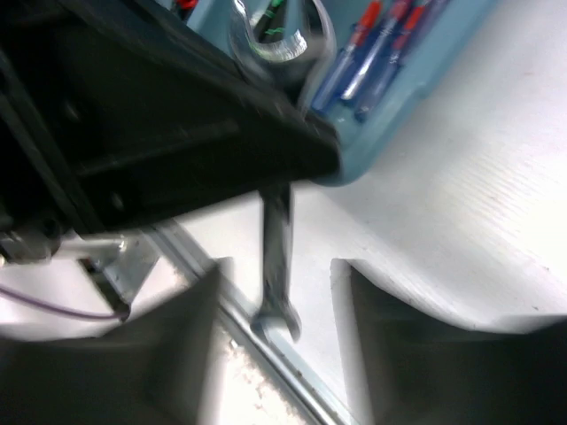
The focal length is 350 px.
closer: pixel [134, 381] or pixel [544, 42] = pixel [134, 381]
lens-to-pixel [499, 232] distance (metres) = 0.26
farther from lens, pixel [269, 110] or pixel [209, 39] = pixel [209, 39]
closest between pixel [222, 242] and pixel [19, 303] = pixel [222, 242]
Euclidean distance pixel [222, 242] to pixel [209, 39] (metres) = 0.22
